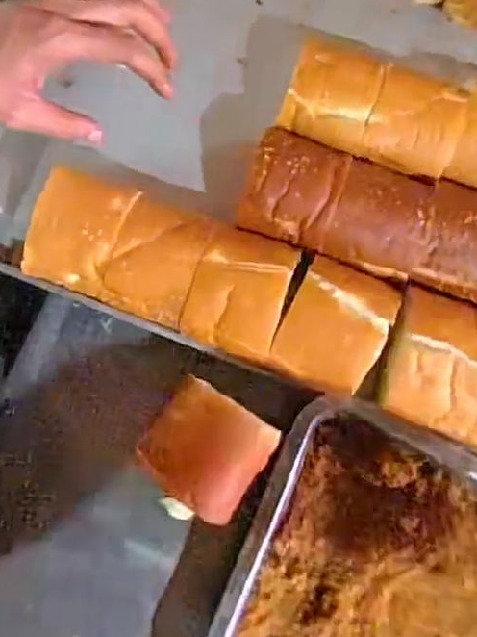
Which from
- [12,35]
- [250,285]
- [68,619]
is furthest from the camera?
[68,619]

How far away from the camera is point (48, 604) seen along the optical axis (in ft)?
1.75

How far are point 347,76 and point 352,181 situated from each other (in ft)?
0.29

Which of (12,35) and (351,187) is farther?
(351,187)

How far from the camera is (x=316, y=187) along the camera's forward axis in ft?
1.55

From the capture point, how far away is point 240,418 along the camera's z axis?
0.48 meters

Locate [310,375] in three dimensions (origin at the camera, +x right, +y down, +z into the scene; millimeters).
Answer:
(52, 35, 488)

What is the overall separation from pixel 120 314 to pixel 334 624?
0.869 ft

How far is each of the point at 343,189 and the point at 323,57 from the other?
4.42 inches

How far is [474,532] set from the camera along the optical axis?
503 mm

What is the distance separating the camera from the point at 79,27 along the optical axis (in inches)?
12.80

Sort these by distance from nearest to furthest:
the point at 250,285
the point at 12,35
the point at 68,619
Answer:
the point at 12,35, the point at 250,285, the point at 68,619

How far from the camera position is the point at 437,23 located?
550 millimetres

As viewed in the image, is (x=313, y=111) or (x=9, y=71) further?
(x=313, y=111)

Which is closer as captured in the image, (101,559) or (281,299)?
(281,299)

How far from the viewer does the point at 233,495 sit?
0.49m

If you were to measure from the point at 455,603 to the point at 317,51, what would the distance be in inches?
16.37

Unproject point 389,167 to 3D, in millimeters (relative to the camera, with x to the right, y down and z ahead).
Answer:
(123, -128, 505)

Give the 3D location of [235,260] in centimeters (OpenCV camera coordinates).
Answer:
(-0.3, -4.8, 47.0)

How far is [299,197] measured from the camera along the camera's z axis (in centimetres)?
47.3

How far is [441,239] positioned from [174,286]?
0.676 ft

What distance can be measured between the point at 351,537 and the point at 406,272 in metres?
0.20

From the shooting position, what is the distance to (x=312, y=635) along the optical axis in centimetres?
50.0
